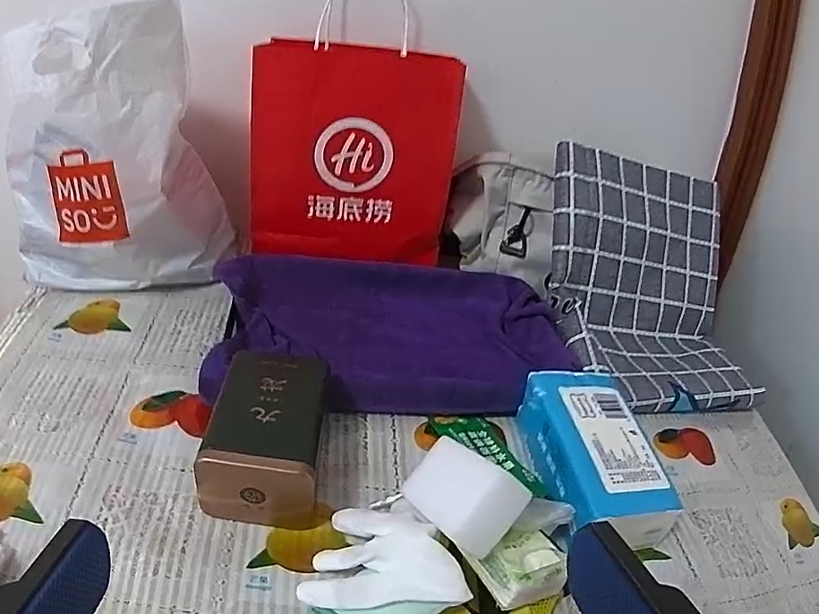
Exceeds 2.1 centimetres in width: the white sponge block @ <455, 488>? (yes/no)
yes

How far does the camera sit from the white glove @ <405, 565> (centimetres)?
Maybe 30.7 centimetres.

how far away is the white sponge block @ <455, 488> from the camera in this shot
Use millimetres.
It's about 317 millimetres away.

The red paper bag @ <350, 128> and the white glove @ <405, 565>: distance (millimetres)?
roughly 445 millimetres

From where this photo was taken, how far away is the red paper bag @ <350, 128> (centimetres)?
The camera is 55.0 centimetres from the red paper bag @ <350, 128>.

